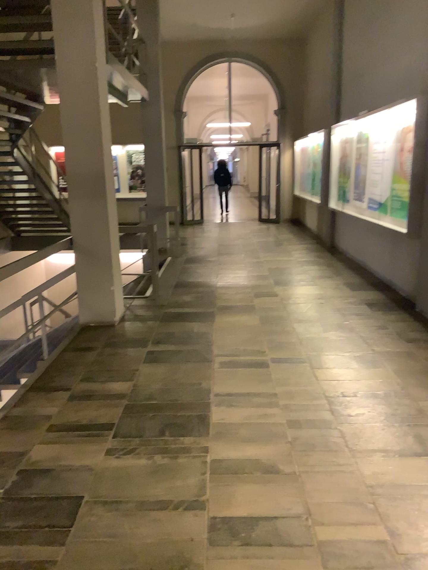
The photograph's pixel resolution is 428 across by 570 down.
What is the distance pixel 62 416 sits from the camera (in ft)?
9.82

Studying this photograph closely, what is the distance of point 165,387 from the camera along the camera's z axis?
3.38 metres

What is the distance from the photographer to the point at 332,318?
4.82 m

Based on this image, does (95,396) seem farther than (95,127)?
No

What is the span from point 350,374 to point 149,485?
1.83 metres

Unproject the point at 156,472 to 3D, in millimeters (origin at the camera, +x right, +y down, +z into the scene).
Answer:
(-291, 986, 2420)

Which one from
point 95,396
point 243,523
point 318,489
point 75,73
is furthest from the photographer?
point 75,73

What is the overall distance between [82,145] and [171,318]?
191 centimetres

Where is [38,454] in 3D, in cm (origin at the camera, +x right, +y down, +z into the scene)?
(-96, 96, 260)

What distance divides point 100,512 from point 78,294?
2.96 meters

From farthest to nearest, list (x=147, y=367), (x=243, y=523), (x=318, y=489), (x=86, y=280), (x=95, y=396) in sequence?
(x=86, y=280)
(x=147, y=367)
(x=95, y=396)
(x=318, y=489)
(x=243, y=523)

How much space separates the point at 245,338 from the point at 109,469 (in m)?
2.09

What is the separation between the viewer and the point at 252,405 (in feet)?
10.2

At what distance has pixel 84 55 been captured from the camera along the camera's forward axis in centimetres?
425

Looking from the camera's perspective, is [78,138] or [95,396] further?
[78,138]

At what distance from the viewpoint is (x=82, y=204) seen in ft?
14.8

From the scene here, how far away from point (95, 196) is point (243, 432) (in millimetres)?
2725

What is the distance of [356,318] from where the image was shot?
482 centimetres

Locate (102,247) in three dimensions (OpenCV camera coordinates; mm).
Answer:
(-1077, -308, 4625)

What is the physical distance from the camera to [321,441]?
8.76ft

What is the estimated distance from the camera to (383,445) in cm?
262

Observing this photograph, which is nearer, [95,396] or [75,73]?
[95,396]

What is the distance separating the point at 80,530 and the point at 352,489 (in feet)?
4.11
